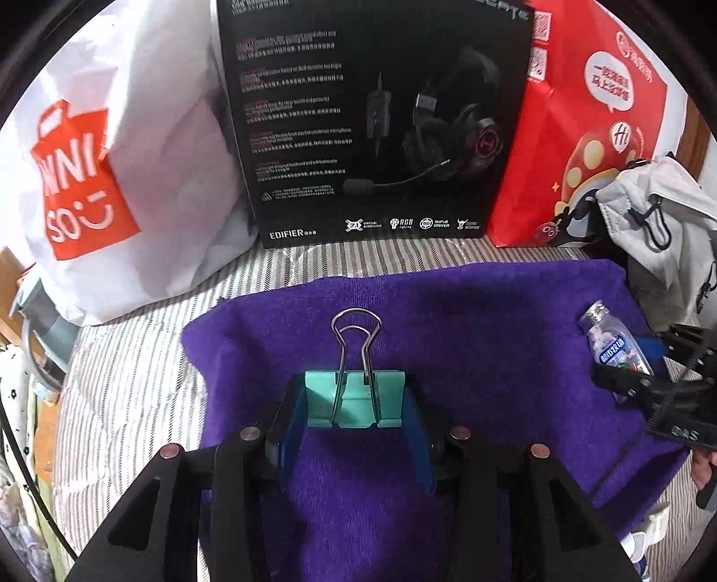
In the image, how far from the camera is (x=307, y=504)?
116mm

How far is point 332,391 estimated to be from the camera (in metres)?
0.108

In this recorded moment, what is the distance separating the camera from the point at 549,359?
0.161 metres

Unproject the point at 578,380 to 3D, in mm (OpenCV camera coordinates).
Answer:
(166, 52, 149)

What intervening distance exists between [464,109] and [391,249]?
0.436ft

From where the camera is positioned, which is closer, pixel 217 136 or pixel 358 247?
pixel 217 136

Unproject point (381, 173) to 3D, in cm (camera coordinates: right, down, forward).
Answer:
(2.0, -10.1, 18.5)

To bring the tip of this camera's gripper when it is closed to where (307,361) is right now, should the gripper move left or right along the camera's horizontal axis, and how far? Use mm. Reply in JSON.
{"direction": "left", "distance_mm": 28}

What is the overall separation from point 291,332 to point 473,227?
0.190 meters

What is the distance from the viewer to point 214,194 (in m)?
0.165

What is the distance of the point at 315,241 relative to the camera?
0.230 meters

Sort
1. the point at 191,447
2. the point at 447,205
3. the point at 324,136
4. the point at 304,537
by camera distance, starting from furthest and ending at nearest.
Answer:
the point at 447,205 → the point at 324,136 → the point at 191,447 → the point at 304,537

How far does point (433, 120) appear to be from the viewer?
150 mm

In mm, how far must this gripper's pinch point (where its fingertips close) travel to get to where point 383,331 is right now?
49

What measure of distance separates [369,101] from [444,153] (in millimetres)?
69

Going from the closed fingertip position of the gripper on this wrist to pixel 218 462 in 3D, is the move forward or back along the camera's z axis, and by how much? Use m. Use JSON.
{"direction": "back", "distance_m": 0.073}

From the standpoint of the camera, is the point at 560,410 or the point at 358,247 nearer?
the point at 560,410

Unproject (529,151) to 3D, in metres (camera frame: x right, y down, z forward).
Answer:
(0.139, -0.127, 0.158)

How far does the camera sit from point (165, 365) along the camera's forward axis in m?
0.168

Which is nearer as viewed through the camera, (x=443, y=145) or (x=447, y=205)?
(x=443, y=145)

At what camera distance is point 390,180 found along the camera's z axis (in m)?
0.190

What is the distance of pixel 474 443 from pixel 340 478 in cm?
8.8

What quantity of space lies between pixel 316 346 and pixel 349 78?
6.65 inches

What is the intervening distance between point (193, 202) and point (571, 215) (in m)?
0.319

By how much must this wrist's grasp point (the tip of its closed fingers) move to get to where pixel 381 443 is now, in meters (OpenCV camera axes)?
(0.014, 0.037, 0.005)

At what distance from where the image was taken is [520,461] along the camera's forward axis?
0.200 feet

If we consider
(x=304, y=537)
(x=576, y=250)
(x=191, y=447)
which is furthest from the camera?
(x=576, y=250)
